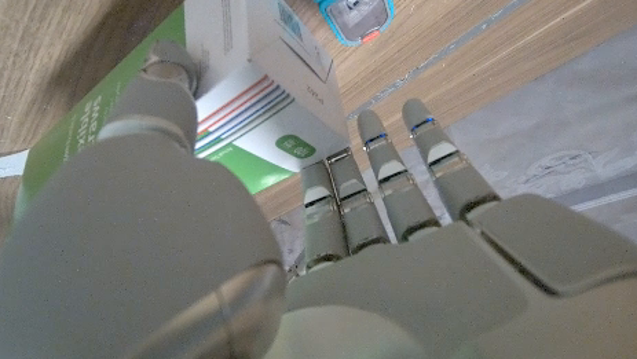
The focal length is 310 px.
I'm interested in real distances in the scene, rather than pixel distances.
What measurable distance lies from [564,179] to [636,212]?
3.59 inches

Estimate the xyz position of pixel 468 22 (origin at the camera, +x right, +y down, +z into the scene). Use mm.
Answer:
(161, -155, 318)

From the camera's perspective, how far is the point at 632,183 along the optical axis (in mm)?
426

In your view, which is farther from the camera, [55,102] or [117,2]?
[55,102]

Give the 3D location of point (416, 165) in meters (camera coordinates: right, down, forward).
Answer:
(0.210, -0.028, 0.647)

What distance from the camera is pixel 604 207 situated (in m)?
0.442

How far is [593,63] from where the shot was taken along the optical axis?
1.524 ft

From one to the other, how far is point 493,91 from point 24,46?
0.583 m

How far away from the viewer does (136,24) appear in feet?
0.709

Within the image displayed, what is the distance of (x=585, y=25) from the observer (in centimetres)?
39.3

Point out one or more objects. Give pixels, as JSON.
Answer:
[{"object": "green package", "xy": [240, 39]}]

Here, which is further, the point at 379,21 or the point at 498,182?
the point at 498,182

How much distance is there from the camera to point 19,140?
29.4 cm

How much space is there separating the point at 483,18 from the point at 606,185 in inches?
12.92

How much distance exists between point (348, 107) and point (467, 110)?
27.3cm

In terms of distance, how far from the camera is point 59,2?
0.622ft

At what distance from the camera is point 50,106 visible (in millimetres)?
264

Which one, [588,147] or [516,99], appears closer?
[588,147]
